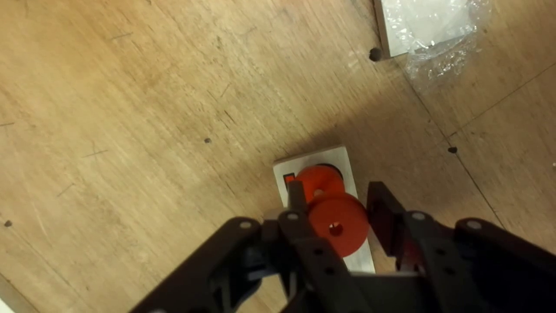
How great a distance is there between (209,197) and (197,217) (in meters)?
0.019

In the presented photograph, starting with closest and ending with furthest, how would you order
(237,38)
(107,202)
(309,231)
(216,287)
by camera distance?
(216,287) < (309,231) < (237,38) < (107,202)

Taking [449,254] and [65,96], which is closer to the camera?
[449,254]

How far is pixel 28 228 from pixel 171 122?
0.465ft

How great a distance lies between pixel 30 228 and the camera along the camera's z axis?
0.246 metres

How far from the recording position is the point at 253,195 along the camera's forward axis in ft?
0.791

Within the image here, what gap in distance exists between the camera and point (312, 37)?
8.60 inches

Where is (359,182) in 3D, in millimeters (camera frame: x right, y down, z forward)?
(60, 18, 239)

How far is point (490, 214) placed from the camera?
244 millimetres

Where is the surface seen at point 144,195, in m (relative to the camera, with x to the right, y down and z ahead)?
(-0.102, 0.028, 0.241)

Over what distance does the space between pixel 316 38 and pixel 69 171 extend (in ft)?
0.670

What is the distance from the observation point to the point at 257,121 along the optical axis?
0.230 meters

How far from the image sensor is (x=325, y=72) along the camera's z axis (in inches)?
8.79

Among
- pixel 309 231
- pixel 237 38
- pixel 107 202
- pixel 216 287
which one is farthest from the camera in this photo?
pixel 107 202

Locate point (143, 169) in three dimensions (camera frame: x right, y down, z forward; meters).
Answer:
(-0.101, 0.008, 0.237)

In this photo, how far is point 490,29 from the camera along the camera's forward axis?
0.712ft

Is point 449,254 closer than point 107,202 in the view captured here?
Yes

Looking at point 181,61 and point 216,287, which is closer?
point 216,287

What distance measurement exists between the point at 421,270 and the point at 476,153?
17.8cm

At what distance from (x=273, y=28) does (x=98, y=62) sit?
12.4 centimetres

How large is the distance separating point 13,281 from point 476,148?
0.374m

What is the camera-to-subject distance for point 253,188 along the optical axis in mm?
240

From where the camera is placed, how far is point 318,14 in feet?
0.707
